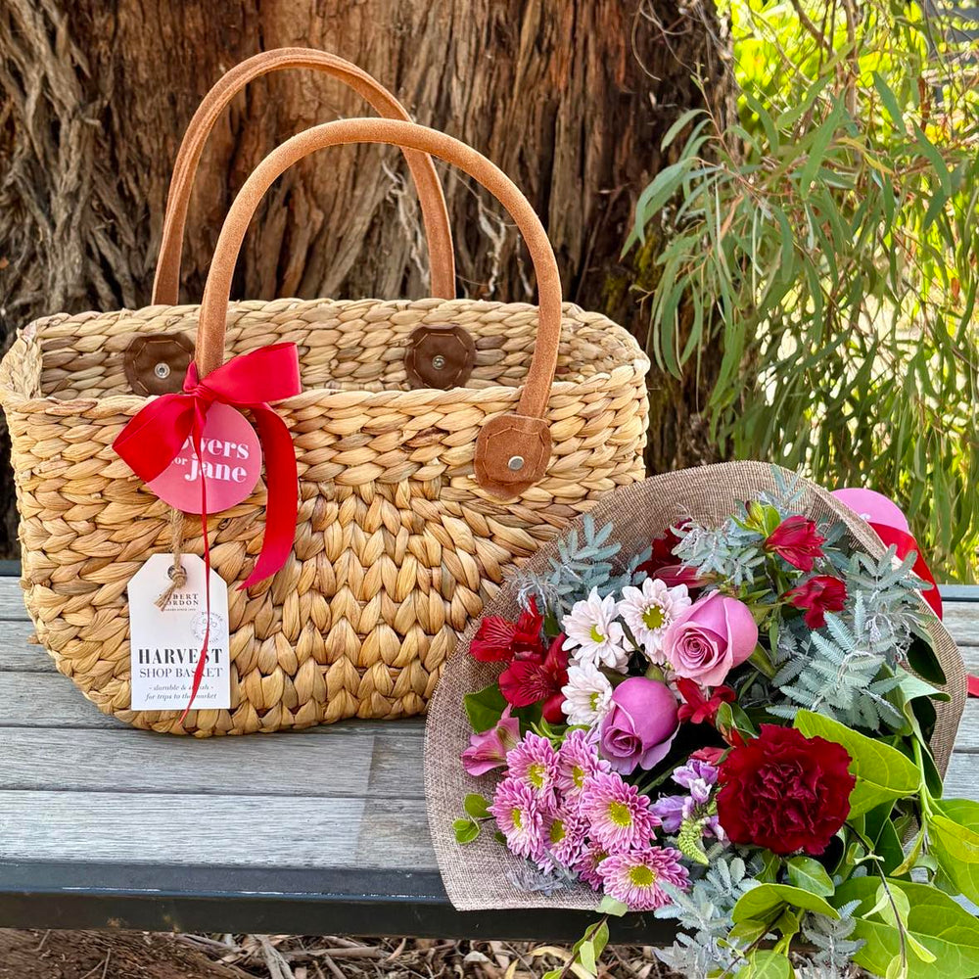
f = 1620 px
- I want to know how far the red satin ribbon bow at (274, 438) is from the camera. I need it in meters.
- Maybe 1.022 meters.
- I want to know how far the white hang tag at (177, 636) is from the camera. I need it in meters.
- Maybe 1.051 meters.
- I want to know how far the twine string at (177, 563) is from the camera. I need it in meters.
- Maybe 1.041 meters.
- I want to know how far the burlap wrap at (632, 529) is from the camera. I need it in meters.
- Maybe 1.058 meters.
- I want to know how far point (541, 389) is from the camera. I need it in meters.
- Maybe 1.042 meters.
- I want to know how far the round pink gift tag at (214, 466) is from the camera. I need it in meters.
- Maybe 1.019 meters.
